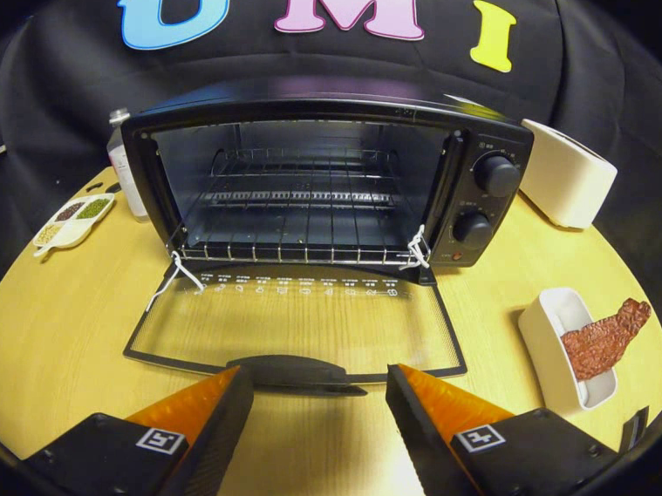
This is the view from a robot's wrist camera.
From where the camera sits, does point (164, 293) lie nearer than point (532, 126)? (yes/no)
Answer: Yes
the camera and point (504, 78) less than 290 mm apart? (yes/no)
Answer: No
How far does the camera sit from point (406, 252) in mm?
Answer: 246
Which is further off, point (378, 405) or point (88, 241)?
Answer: point (88, 241)
